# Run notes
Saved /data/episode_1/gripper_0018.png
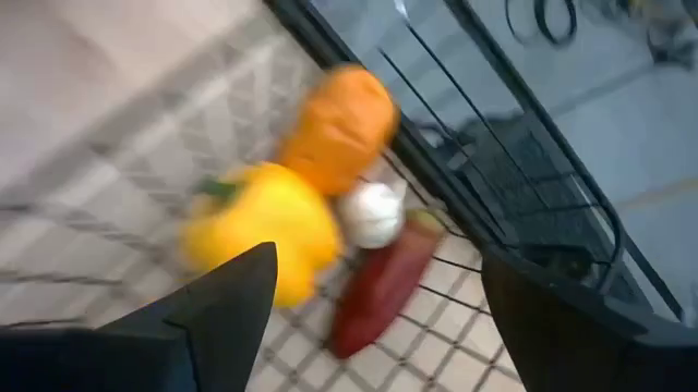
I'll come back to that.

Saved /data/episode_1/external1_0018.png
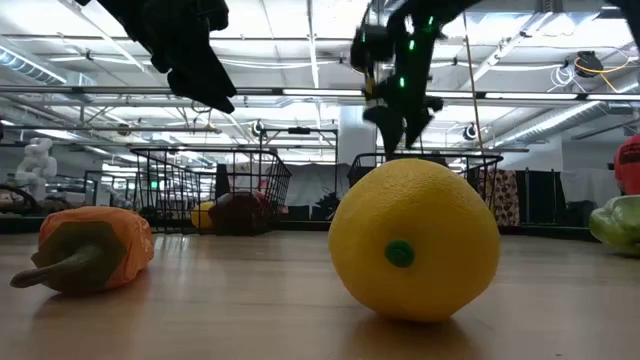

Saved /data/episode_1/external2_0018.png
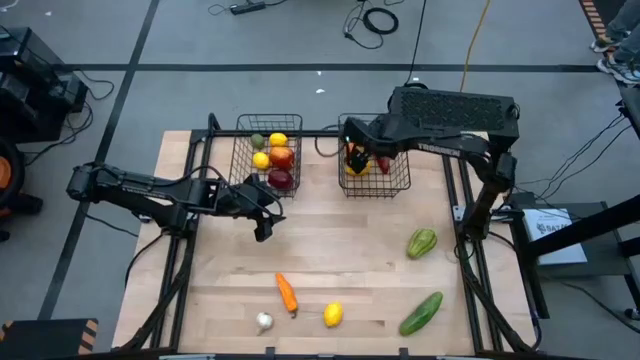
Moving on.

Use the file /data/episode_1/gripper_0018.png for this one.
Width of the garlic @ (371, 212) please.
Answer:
43 mm
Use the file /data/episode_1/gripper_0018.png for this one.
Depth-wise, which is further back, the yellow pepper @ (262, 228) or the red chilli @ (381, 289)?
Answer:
the red chilli
